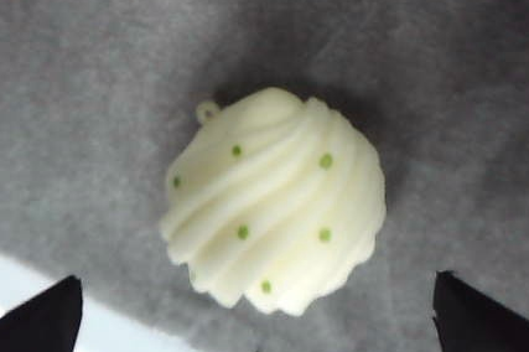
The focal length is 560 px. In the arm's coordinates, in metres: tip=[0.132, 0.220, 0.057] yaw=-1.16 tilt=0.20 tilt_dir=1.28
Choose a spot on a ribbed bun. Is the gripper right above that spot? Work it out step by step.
Ribbed bun: pixel (275, 200)
Going straight down, the gripper lands at: (268, 274)
Gap right in the image ≈ 0.001 m
Gap up in the image ≈ 0.018 m
Image right, in the arm's axes = (cos(yaw), sin(yaw)) = (cos(-1.16), sin(-1.16)) = (0.399, -0.917)
Image up, in the arm's axes = (-sin(yaw), cos(yaw)) = (0.917, 0.399)
Move = gap right * image right + gap up * image up = 0.001 * (0.399, -0.917) + 0.018 * (0.917, 0.399) = (0.017, 0.006) m
New position = tip + move = (0.132, 0.220) + (0.017, 0.006) = (0.149, 0.226) m
Distance to move = sqrt(0.017^2 + 0.006^2) = 0.018 m
Lined up (within 0.02 m)? 0.018 < 0.02, so yes
